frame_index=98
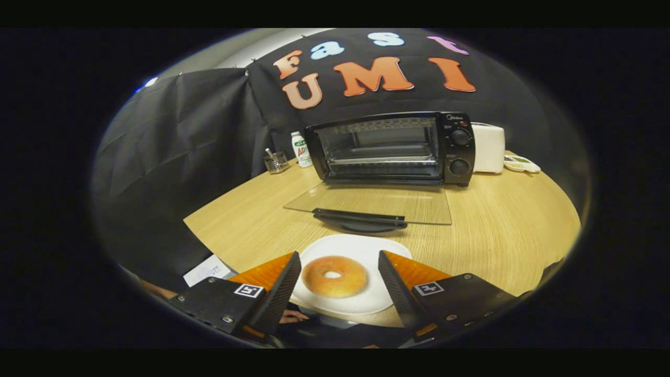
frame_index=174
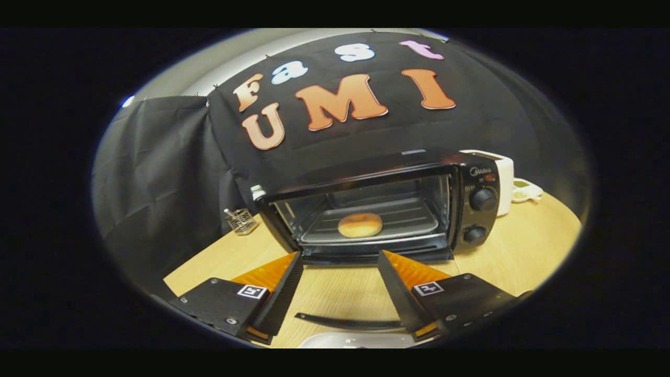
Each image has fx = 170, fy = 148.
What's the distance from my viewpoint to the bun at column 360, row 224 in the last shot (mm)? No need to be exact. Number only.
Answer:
267
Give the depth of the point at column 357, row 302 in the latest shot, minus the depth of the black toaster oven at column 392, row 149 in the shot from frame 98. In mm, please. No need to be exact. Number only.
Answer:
-235
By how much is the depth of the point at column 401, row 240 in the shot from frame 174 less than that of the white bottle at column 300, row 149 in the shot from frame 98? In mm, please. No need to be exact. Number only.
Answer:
460
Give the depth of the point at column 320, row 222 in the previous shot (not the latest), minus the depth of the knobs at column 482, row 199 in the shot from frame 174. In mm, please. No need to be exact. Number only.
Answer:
161
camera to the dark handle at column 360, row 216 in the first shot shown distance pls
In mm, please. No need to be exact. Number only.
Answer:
244
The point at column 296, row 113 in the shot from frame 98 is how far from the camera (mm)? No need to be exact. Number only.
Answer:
1103
